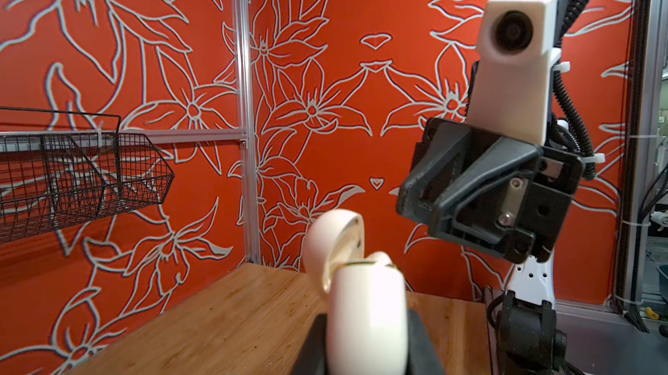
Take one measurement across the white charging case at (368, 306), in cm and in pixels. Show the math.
Real size ≈ 2.1 cm
Endpoints: (328, 315), (405, 298)
Size in the image = √((405 - 328)² + (315 - 298)²) = 79 px
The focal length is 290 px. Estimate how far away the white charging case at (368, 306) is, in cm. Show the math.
Depth = focal length · real size / size in the image = 290 · 2.1 / 79 = 7.7 cm
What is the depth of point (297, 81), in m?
0.88
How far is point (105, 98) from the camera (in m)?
0.58
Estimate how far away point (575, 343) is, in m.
0.56
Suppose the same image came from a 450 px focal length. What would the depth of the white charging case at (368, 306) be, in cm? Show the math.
Depth = focal length · real size / size in the image = 450 · 2.1 / 79 = 12.0 cm
